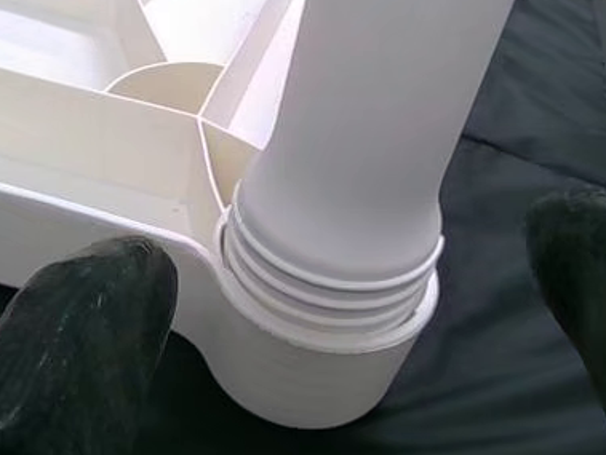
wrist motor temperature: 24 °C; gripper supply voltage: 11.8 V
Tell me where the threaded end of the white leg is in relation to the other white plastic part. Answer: The threaded end is in the round socket at the corner of the other white plastic part.
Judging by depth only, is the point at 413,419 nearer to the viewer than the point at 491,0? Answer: Nope
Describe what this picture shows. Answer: A close-up of a thick white plastic leg with a threaded end sitting in the round corner of a ribbed white plastic part, with dark fabric behind it and dark gripper fingertips at both sides.
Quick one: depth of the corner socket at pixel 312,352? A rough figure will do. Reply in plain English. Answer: The camera is 5 in from the corner socket at pixel 312,352.
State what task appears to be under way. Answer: A white plastic leg seems to be getting fitted into a round socket at the corner of a white plastic piece.
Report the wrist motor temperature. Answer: The wrist motor temperature is 24 °C.
